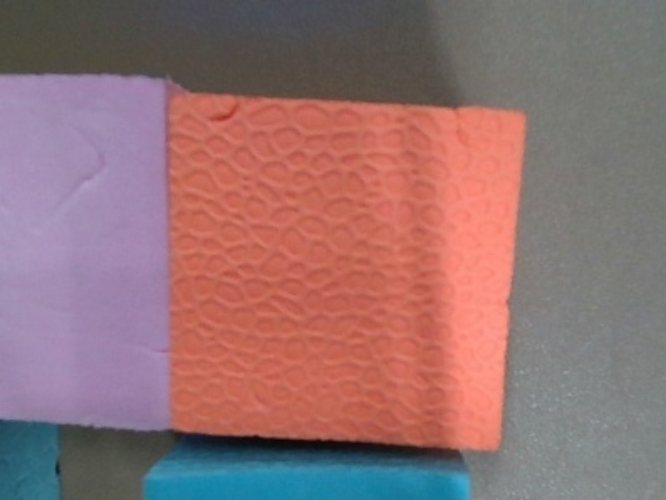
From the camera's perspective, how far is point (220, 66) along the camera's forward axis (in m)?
0.173

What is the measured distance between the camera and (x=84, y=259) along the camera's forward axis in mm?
117

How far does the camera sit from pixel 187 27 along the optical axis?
17.4cm

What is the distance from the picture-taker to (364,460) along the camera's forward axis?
114 mm

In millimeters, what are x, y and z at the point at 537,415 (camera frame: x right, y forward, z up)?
(55, 169, -44)

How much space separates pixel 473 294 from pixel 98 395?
2.75 inches

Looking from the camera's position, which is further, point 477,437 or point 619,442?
point 619,442

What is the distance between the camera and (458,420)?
4.28 inches

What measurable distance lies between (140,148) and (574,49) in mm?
110

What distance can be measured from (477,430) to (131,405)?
62 mm

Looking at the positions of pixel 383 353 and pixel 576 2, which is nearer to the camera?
pixel 383 353

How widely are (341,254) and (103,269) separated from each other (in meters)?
0.043

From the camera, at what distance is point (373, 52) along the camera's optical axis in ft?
0.553

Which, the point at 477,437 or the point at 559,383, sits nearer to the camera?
the point at 477,437

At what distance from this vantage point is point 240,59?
17.3cm

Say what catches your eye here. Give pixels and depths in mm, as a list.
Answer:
- pale pink block [10,252]: 119 mm
- orange block [338,276]: 110 mm

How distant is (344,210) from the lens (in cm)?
10.9

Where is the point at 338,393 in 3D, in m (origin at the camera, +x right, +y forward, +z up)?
(0.001, 0.111, -0.025)
